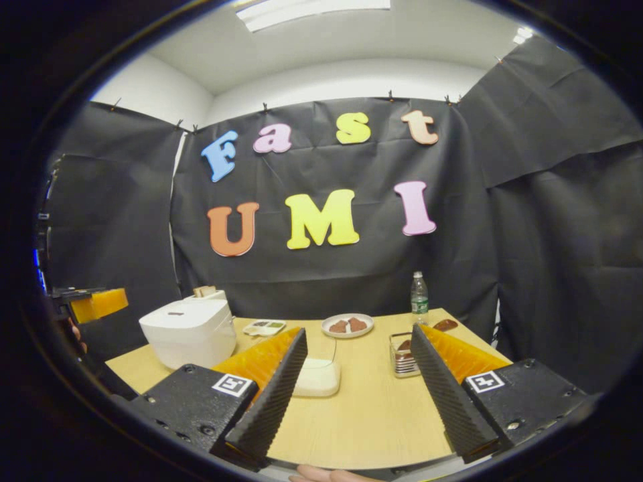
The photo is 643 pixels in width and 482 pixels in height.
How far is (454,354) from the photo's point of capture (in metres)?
0.09

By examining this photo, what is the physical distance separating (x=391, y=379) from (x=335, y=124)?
4.247 ft

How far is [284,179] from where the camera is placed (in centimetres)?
107.8

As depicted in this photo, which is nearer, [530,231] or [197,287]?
[530,231]

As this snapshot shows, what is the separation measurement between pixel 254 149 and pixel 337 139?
475 millimetres

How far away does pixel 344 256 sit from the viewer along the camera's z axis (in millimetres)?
997

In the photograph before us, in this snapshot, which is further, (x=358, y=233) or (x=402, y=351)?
(x=358, y=233)

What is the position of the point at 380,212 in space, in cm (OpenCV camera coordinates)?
(28.0, -15.6, 98.8)

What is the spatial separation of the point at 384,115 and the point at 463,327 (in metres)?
1.27

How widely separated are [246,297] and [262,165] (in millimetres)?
798

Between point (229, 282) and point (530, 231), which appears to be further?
point (229, 282)

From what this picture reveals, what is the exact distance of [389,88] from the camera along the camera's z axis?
3.354 ft

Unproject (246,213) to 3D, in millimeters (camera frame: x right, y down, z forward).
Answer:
(-397, -165, 1079)

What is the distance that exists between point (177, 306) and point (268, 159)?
925 mm

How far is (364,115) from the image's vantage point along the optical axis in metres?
1.03

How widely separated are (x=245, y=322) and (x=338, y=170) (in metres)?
0.95

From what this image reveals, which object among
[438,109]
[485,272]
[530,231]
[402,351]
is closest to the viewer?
[402,351]

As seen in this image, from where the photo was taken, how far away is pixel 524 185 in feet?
1.93

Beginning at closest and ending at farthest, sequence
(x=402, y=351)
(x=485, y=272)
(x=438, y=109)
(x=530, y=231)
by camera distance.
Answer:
(x=402, y=351) → (x=530, y=231) → (x=485, y=272) → (x=438, y=109)

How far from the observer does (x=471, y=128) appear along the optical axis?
2.822 feet

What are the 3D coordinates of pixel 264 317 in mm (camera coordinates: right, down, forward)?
(-308, 444, 1024)

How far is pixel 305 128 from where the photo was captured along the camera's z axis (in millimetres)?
1065

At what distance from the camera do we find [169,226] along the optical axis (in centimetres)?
104.0
